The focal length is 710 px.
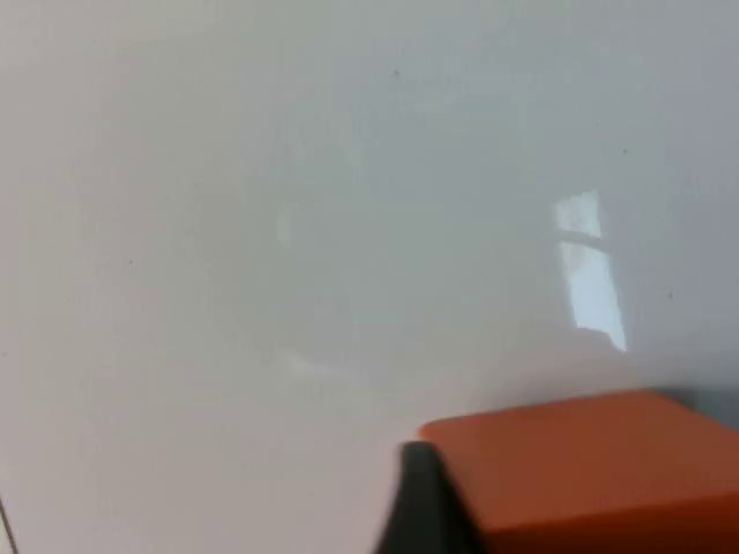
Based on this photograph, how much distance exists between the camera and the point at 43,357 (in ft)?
0.47

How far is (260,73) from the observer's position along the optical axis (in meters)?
0.14

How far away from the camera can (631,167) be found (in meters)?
0.15

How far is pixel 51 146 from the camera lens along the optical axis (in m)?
0.14

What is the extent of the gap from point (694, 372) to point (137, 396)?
4.70 inches

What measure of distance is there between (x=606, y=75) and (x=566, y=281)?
0.04 metres

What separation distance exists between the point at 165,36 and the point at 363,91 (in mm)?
40

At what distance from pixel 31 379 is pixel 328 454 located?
6.2cm

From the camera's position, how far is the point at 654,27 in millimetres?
151

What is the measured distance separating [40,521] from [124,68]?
0.09 meters

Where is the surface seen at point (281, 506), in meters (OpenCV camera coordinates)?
(-0.020, 0.046, 0.151)

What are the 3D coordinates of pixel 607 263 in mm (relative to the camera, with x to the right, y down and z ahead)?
(50, -6, 153)

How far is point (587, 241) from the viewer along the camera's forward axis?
0.15 m

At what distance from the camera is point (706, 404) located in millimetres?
158

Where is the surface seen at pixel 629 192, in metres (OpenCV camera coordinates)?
(0.055, -0.021, 0.152)

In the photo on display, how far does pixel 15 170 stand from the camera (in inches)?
5.53

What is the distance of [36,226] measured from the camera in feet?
0.47
